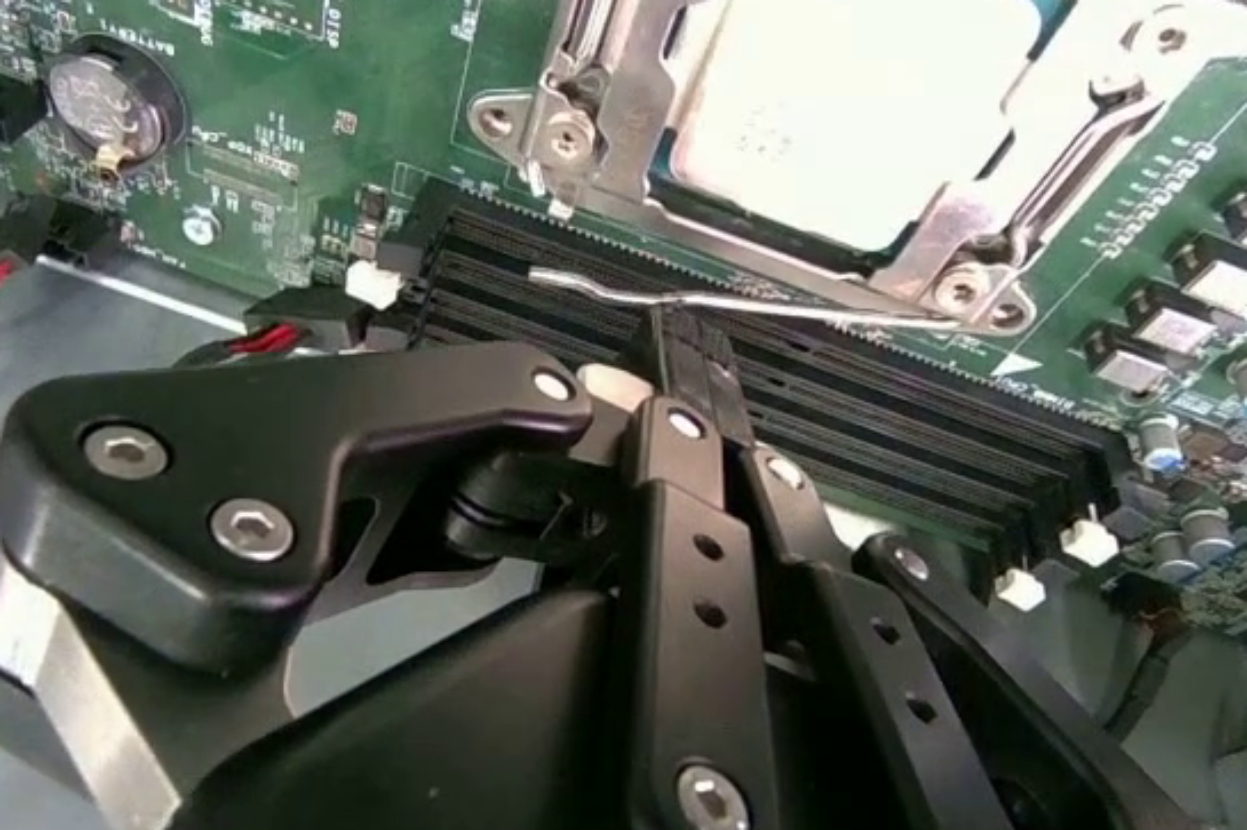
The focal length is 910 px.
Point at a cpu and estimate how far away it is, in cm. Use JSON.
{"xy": [872, 72], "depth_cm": 12.3}
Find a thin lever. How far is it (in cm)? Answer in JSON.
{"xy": [596, 289], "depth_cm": 16.5}
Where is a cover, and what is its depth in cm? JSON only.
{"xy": [618, 35], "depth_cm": 12.8}
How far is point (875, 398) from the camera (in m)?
0.173
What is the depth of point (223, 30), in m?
0.147
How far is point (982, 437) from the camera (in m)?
0.175
